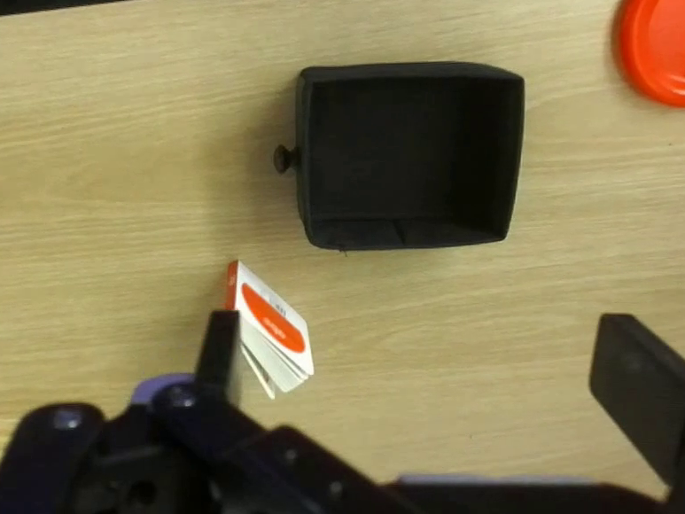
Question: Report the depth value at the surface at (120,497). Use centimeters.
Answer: About 11.0 cm.

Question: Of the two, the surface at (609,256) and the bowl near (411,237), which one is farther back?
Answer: The surface at (609,256).

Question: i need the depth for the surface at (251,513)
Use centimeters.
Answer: About 9.3 cm.

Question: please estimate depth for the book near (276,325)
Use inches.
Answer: About 21.1 in.

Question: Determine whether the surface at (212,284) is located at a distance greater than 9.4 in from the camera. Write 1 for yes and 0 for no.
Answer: 1

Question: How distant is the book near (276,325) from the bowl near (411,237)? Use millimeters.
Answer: About 134 mm.

